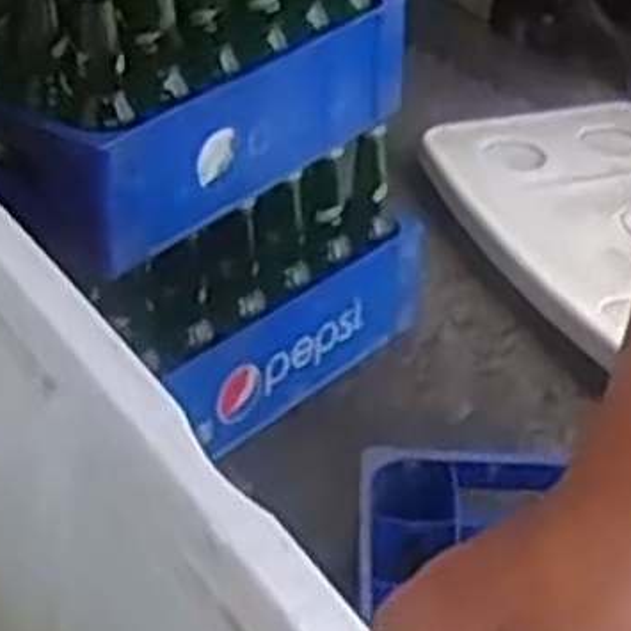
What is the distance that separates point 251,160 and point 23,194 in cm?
18.7

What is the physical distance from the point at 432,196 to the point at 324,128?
0.506 metres

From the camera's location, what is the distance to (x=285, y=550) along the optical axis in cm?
60.1

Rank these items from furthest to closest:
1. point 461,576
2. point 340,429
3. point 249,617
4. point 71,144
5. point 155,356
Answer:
1. point 340,429
2. point 155,356
3. point 71,144
4. point 249,617
5. point 461,576

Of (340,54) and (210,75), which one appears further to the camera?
(340,54)

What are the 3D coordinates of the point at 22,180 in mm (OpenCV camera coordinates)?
(-234, -107, 1068)

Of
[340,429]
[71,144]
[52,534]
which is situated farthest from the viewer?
[340,429]

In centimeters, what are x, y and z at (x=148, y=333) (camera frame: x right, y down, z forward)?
(-14.0, 1.4, 113.6)

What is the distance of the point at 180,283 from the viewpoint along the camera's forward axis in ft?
3.740

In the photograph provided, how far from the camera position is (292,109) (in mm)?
1128

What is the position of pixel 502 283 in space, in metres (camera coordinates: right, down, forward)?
(0.206, -0.036, 1.495)

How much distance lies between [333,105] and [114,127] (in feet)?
0.853

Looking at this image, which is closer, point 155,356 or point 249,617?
point 249,617

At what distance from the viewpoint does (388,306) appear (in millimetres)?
1366

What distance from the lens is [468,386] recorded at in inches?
52.54

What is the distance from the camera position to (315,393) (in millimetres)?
1273

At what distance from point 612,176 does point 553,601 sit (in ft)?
4.188

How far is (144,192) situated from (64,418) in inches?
11.59

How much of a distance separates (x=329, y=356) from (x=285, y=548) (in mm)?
688

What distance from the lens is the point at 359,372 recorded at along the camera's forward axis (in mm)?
1318

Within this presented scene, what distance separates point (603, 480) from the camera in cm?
39.4

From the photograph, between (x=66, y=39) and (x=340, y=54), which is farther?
(x=340, y=54)

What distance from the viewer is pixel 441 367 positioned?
135.7cm
